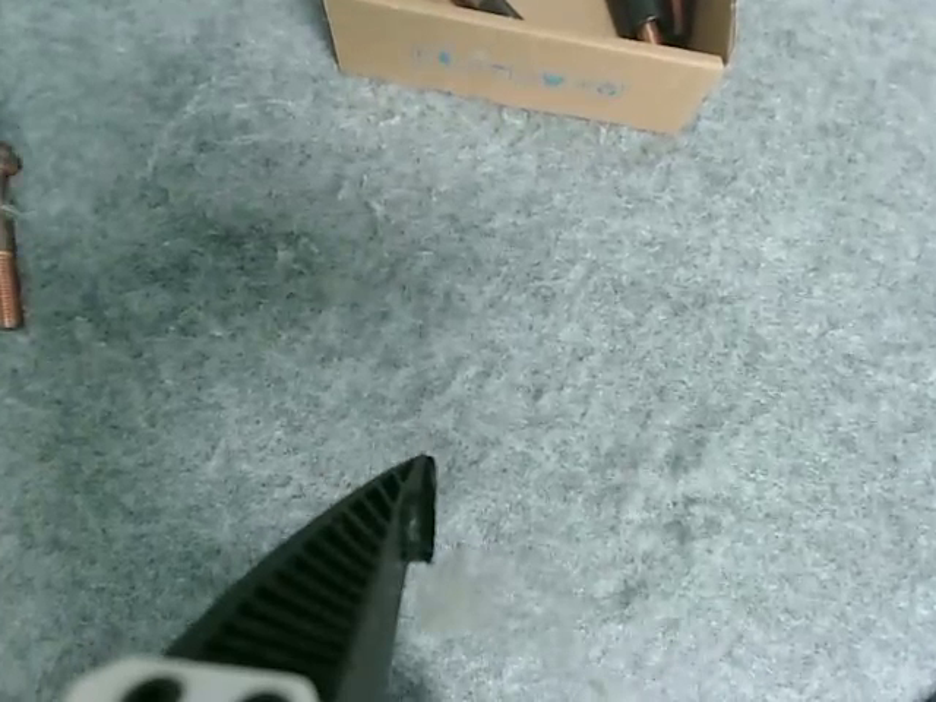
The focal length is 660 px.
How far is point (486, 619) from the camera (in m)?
0.25
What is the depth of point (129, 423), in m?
0.25
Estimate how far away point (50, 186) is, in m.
0.27
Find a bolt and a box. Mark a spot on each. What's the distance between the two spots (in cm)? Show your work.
Bolt: at (9, 242), depth ~ 25.8 cm
Box: at (527, 62), depth ~ 25.8 cm
Difference in the image plane ~ 21.4 cm
Depth difference = 25.8 - 25.8 = 0.0 cm
Straight-line distance = sqrt(difference in the image plane**2 + depth difference**2) = sqrt(21.4**2 + 0.0**2) = 21.4 cm
